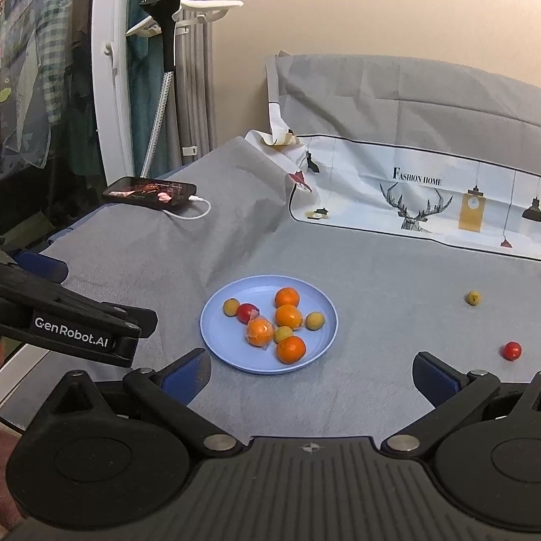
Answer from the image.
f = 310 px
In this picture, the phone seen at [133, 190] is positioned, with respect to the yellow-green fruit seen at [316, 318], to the left.
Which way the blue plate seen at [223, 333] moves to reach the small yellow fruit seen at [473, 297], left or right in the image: right.
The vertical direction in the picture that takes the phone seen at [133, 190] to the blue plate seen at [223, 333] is down.
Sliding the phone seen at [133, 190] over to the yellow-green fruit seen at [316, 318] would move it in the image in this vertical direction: down.
